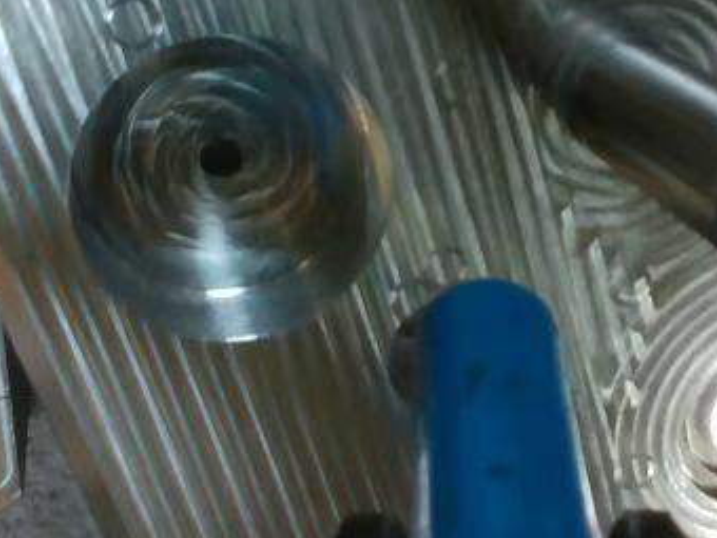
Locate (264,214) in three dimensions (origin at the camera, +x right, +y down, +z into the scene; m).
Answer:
(-0.012, -0.007, 0.172)

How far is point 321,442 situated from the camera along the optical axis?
182 millimetres

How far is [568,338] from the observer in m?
0.18

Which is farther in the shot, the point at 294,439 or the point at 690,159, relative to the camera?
the point at 294,439

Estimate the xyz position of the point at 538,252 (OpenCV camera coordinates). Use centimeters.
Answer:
(2.5, -0.2, 17.8)

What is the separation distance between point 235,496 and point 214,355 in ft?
0.07

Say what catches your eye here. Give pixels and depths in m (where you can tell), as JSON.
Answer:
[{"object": "empty socket", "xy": [224, 186], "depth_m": 0.170}, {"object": "blue cylinder", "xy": [492, 431]}, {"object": "steel pin", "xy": [677, 144], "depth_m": 0.144}]

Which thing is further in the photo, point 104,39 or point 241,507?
point 241,507

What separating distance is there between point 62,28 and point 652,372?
97 mm

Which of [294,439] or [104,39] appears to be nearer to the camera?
[104,39]

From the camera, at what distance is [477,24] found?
16.4cm

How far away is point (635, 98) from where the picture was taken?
0.16m

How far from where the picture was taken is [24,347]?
0.17m

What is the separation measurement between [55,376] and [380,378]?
0.142 feet

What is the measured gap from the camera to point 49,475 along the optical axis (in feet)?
0.78

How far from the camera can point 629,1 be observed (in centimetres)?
16.7

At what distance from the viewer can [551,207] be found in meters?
0.18

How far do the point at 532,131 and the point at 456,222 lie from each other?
16 millimetres
